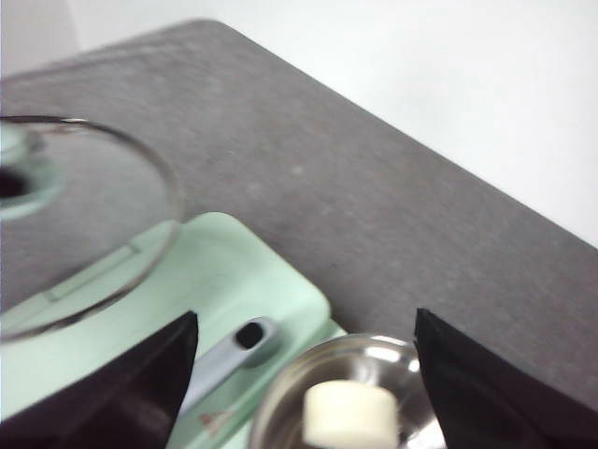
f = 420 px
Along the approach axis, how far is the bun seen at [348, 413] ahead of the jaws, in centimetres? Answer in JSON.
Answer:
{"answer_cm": 10.0}
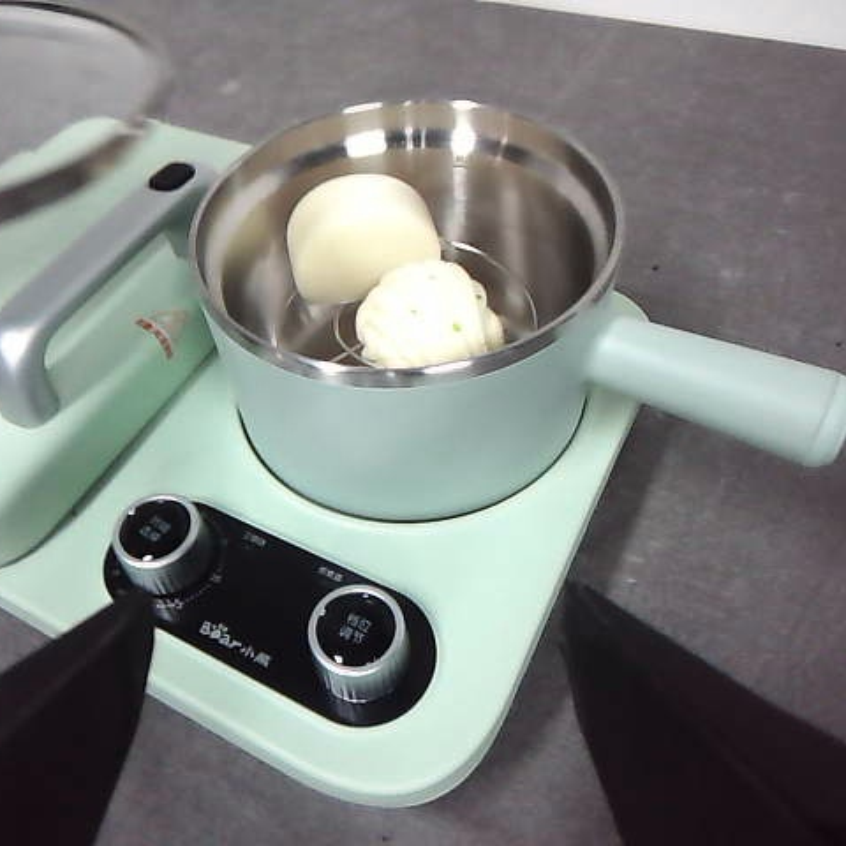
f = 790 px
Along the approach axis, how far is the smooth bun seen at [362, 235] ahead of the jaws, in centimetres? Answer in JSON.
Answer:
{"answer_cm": 21.9}
